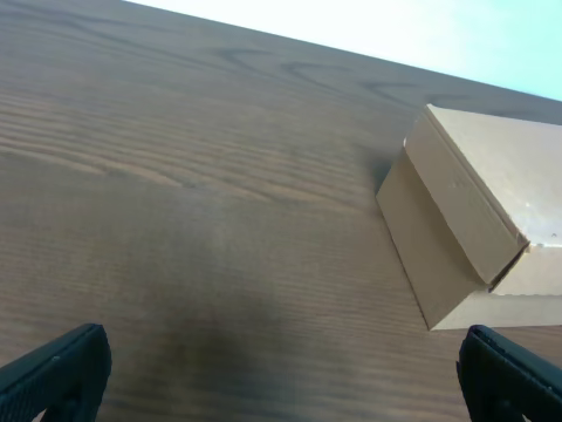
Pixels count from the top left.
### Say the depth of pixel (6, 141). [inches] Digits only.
11.9

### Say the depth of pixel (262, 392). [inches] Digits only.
8.5

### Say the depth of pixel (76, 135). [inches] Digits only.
12.8

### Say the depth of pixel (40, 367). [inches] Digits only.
2.8

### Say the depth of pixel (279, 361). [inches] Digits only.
9.0

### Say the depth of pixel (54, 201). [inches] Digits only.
10.8

